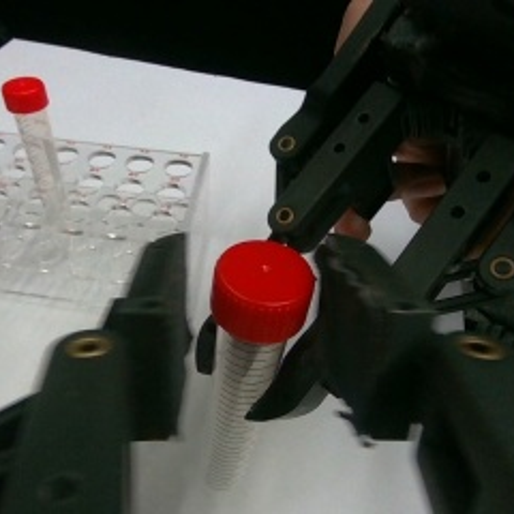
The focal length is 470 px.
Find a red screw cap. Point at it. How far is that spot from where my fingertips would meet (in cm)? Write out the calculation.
Where the fingertips would meet: at (251, 288), depth ≈ 11.4 cm
Red screw cap: at (264, 281), depth ≈ 9.3 cm
Ahead = object depth − fingertip depth = 9.3 − 11.4 = -2.1 cm
Right of the fingertips ≈ 0.1 cm
Down from the fingertips ≈ -0.3 cm
Distance = √(ahead² + right² + down²) = √((-2.1)² + 0.1² + (-0.3)²) = 2.1 cm
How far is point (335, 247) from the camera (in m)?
0.094
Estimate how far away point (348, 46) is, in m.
0.135
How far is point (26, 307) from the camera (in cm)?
29.5
